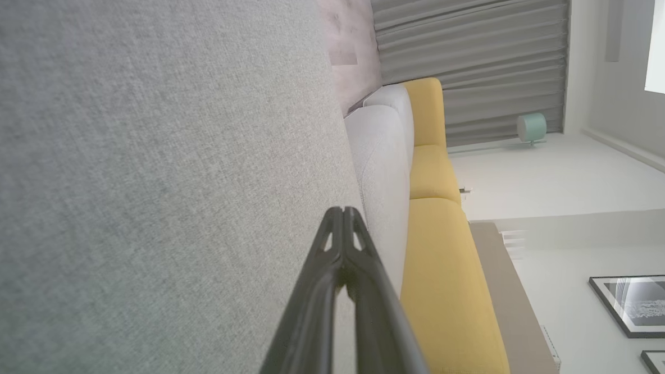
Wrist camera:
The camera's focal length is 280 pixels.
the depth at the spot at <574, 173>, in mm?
2197 mm
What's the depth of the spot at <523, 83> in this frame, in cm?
309.3 cm
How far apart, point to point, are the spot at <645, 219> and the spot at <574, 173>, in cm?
69.7 cm
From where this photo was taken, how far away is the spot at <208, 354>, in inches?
5.7 in
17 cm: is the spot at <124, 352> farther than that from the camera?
No
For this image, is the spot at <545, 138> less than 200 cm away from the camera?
No
